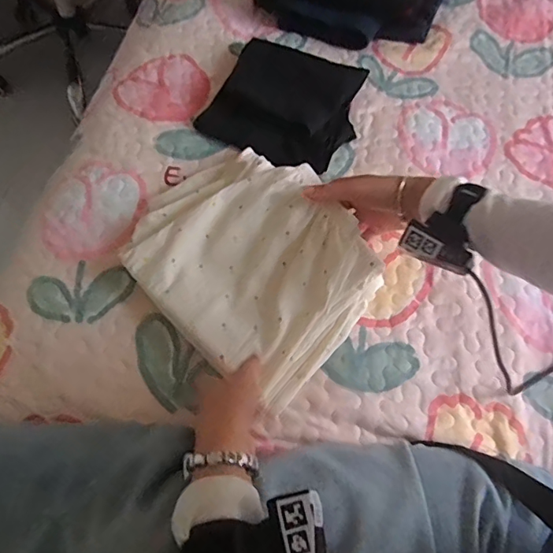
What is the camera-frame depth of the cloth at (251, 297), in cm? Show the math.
Edge pixels: (159, 194), (327, 360)
Physical span parallel to the image plane ≈ 26.7 cm
Span in pixels = √((327 - 159)² + (360 - 194)²) = 236 px
Focal length ≈ 480 px
Distance from the camera = focal length · physical span / span in pixels = 480 · 26.7 / 236 = 54.3 cm
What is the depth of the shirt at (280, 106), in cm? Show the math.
Edge pixels: (215, 96), (356, 137)
Physical span parallel to the image plane ≈ 21.1 cm
Span in pixels = √((356 - 215)² + (137 - 96)²) = 147 px
Distance from the camera = focal length · physical span / span in pixels = 480 · 21.1 / 147 = 68.9 cm
